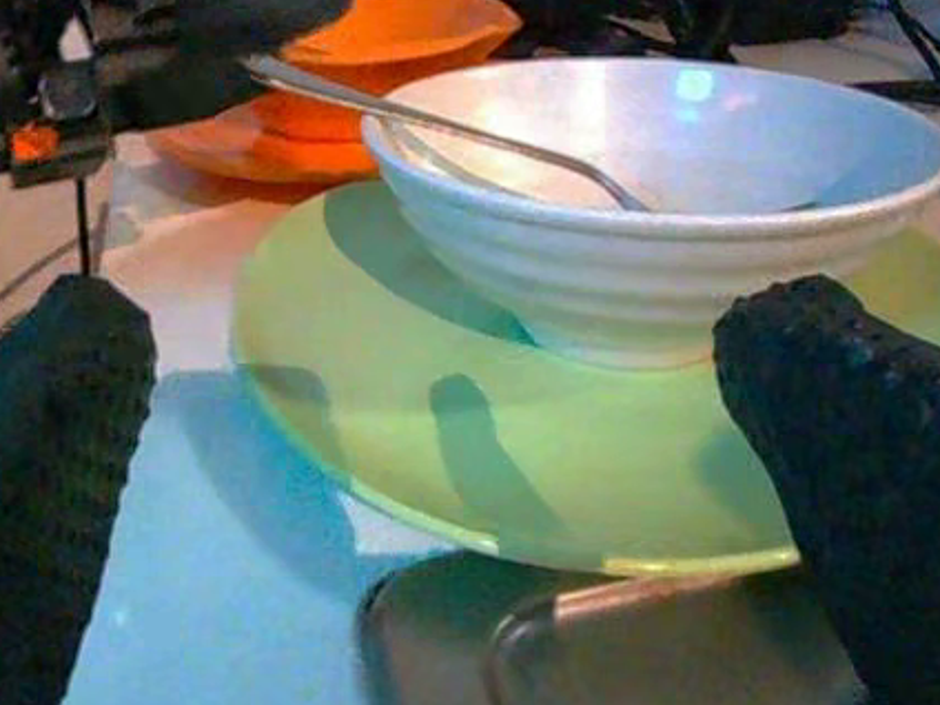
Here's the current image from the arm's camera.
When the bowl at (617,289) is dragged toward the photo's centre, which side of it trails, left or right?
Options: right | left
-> right
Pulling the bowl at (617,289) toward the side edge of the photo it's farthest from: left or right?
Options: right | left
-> left
